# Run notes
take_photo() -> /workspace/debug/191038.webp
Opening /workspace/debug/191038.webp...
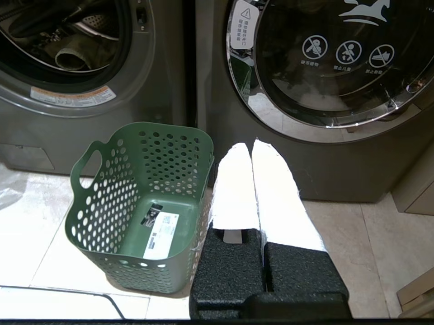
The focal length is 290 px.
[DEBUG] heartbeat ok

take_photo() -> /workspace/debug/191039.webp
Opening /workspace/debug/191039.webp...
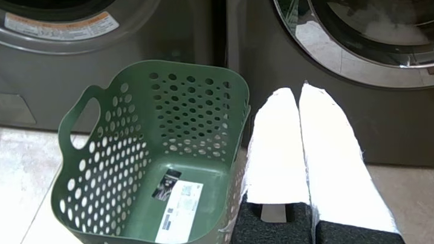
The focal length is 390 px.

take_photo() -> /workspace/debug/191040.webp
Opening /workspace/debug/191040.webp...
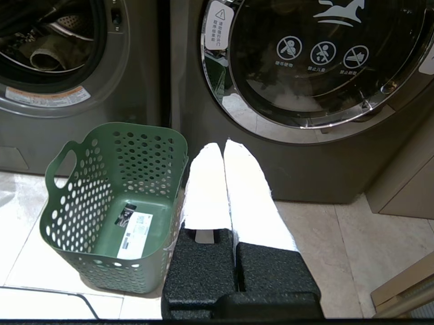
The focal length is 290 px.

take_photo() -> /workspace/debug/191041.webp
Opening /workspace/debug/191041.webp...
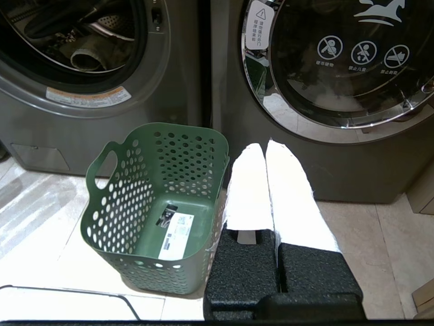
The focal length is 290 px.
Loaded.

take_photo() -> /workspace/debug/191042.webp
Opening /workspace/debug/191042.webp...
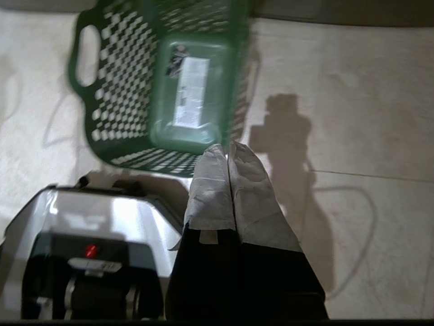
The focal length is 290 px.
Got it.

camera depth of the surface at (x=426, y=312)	79.0cm.
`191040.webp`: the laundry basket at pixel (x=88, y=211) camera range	79.6cm.
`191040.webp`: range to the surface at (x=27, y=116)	79.5cm.
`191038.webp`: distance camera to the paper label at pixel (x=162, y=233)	92.5cm.
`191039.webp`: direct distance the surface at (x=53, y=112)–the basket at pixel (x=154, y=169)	28.8cm.
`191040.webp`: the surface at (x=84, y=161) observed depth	75.1cm.
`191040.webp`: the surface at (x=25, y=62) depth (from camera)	80.2cm.
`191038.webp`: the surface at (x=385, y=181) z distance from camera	92.4cm.
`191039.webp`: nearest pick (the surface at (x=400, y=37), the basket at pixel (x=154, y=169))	The surface at (x=400, y=37).
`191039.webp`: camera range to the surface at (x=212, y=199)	95.6cm.
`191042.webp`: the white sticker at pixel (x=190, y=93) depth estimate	80.5cm.
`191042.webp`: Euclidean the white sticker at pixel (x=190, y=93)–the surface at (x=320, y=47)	36.4cm.
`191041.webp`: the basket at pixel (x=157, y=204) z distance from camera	99.6cm.
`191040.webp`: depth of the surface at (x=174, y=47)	67.5cm.
